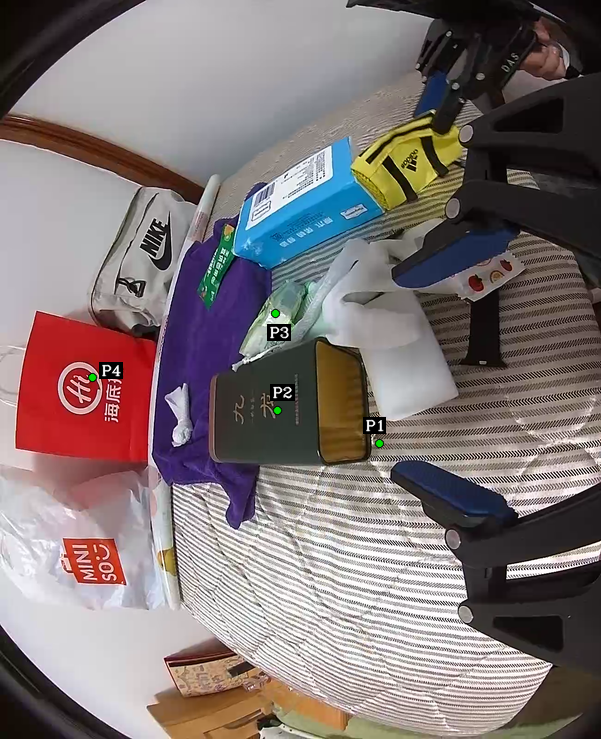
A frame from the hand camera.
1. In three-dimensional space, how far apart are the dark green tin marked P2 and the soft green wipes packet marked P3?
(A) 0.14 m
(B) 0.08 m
(B)
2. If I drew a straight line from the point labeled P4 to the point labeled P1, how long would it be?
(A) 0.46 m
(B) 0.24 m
(A)
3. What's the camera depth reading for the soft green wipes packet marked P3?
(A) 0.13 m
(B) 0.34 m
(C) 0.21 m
(C)
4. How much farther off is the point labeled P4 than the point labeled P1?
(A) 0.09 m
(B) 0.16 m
(B)
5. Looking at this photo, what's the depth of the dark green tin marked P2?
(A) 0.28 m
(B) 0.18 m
(B)
